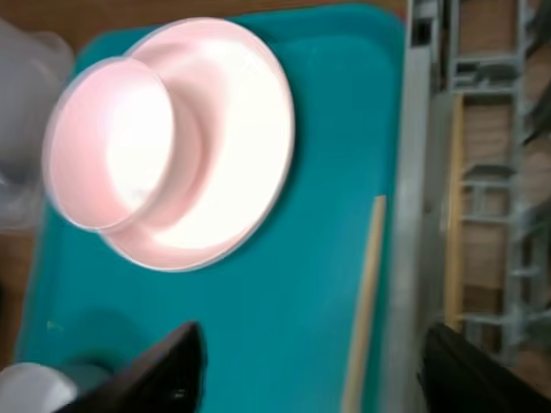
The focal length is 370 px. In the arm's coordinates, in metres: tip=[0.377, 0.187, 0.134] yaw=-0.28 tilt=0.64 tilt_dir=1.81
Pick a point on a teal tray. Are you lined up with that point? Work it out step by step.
Teal tray: at (271, 299)
Where the gripper would land if lowered vertically: (391, 289)
Gap right in the picture ≈ -0.080 m
Gap up in the picture ≈ -0.012 m
Picture right, in the arm's axes = (cos(yaw), sin(yaw)) = (cos(-0.28), sin(-0.28)) = (0.961, -0.276)
Picture up, in the arm's axes = (-sin(yaw), cos(yaw)) = (0.276, 0.961)
Move = gap right × picture right + gap up × picture up = -0.080 × (0.961, -0.276) + (-0.012) × (0.276, 0.961) = (-0.080, 0.011) m
Target = tip + move = (0.377, 0.187) + (-0.080, 0.011) = (0.297, 0.198) m
Distance to move = √((-0.080)² + 0.011²) = 0.081 m
Lined up (within 0.02 m)? 0.081 ≥ 0.02, so no
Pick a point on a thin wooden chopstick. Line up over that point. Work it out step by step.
Thin wooden chopstick: at (373, 254)
Where the gripper would land if lowered vertically: (391, 289)
Gap right in the picture ≈ -0.011 m
Gap up in the picture ≈ 0.020 m
Picture right, in the arm's axes = (cos(yaw), sin(yaw)) = (cos(-0.28), sin(-0.28)) = (0.961, -0.276)
Picture up, in the arm's axes = (-sin(yaw), cos(yaw)) = (0.276, 0.961)
Move = gap right × picture right + gap up × picture up = -0.011 × (0.961, -0.276) + 0.020 × (0.276, 0.961) = (-0.005, 0.022) m
Target = tip + move = (0.377, 0.187) + (-0.005, 0.022) = (0.372, 0.209) m
Distance to move = √((-0.005)² + 0.022²) = 0.023 m
Lined up before moving (within 0.02 m)? 0.023 ≥ 0.02, so no
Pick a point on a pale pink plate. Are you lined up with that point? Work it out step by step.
Pale pink plate: at (217, 68)
Where the gripper would land if lowered vertically: (391, 289)
Gap right in the picture ≈ -0.125 m
Gap up in the picture ≈ 0.157 m
Picture right, in the arm's axes = (cos(yaw), sin(yaw)) = (cos(-0.28), sin(-0.28)) = (0.961, -0.276)
Picture up, in the arm's axes = (-sin(yaw), cos(yaw)) = (0.276, 0.961)
Move = gap right × picture right + gap up × picture up = -0.125 × (0.961, -0.276) + 0.157 × (0.276, 0.961) = (-0.077, 0.185) m
Target = tip + move = (0.377, 0.187) + (-0.077, 0.185) = (0.300, 0.372) m
Distance to move = √((-0.077)² + 0.185²) = 0.200 m
Lined up (within 0.02 m)? 0.200 ≥ 0.02, so no
